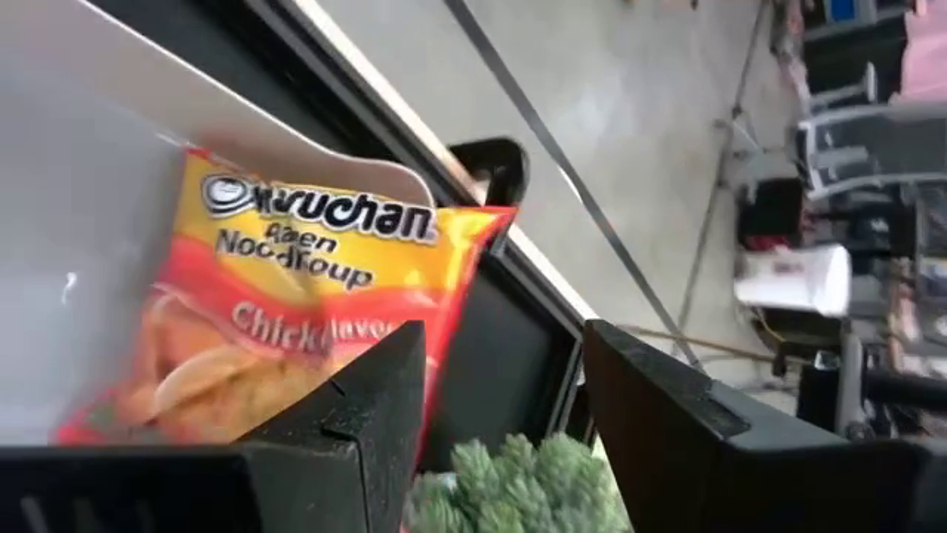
(1) how far forward must the claw go to be level with the white bin at pixel [91, 176]
Use meters.
Solution: Roughly 0.083 meters ahead of the tips.
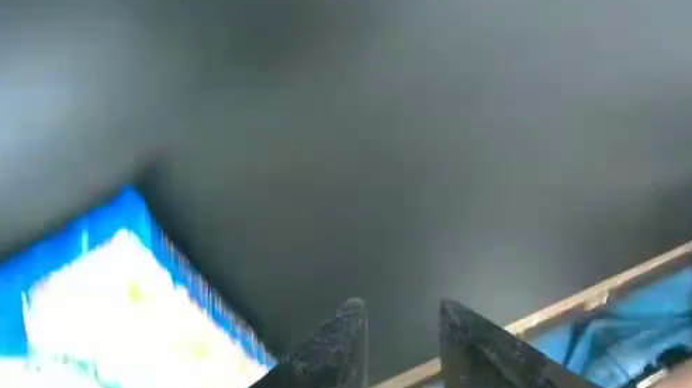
(2) how far forward must the claw go to be level with the blue-and-yellow packet at pixel [92, 319]
Use meters.
Solution: Roughly 0.063 meters ahead of the tips.
